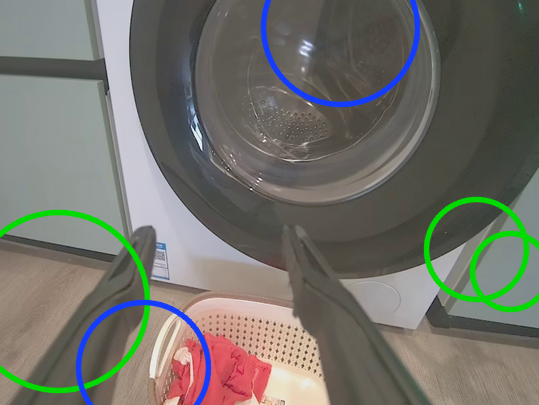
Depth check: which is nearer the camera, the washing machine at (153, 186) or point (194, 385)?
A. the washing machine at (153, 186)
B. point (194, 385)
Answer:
B
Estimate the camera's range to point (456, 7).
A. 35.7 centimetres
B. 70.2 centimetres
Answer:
A
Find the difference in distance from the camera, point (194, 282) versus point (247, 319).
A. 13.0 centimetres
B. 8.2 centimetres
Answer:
A
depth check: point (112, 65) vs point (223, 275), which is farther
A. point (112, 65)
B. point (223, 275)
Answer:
B
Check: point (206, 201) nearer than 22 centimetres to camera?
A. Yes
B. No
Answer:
B
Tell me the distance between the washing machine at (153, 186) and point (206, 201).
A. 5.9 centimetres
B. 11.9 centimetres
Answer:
B
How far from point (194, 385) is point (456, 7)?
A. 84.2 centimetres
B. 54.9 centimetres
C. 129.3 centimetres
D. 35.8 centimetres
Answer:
B
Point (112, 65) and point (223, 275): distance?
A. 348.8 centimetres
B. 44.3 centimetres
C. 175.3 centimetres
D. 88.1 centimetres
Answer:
B
